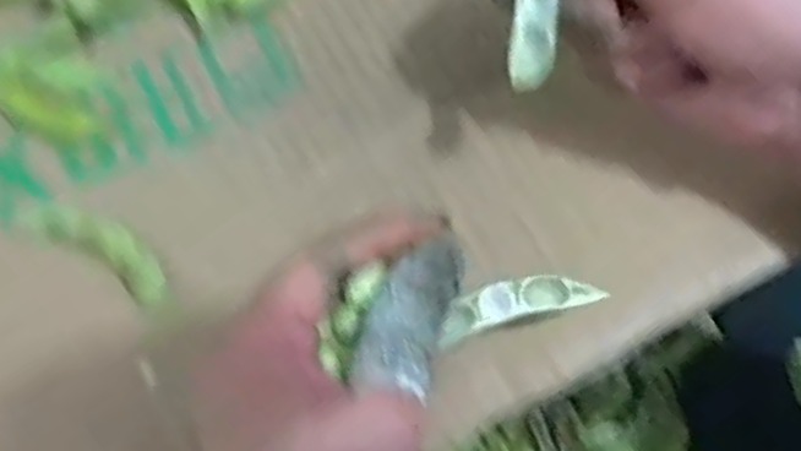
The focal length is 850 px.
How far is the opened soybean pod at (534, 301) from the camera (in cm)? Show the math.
Edges: (438, 348), (609, 294)
True size ≈ 5.8 cm
Apparent size = √((609 - 438)² + (348 - 294)²) = 179 px
Depth = focal length · true size / apparent size = 850 · 5.8 / 179 = 27.5 cm
